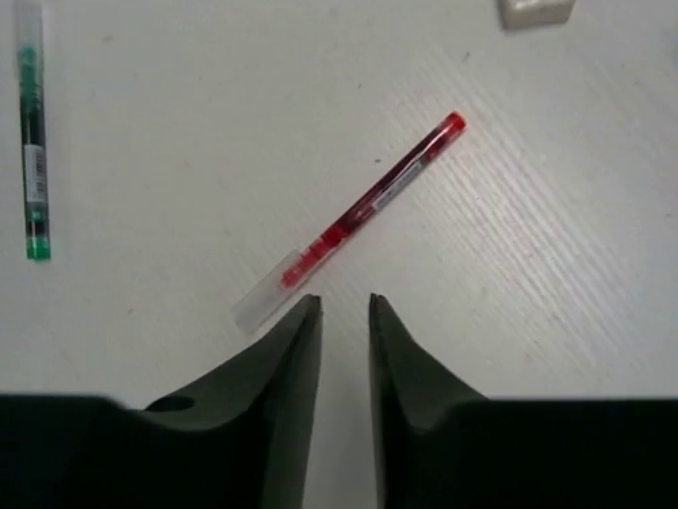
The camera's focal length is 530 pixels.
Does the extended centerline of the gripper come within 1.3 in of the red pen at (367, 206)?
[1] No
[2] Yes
1
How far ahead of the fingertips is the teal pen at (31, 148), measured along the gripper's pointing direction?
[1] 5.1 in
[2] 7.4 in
1
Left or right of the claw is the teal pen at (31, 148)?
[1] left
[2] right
1
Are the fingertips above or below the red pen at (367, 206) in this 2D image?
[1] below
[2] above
1
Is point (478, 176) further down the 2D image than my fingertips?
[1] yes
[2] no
2
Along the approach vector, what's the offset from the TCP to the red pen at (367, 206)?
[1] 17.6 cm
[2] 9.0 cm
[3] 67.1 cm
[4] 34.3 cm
2
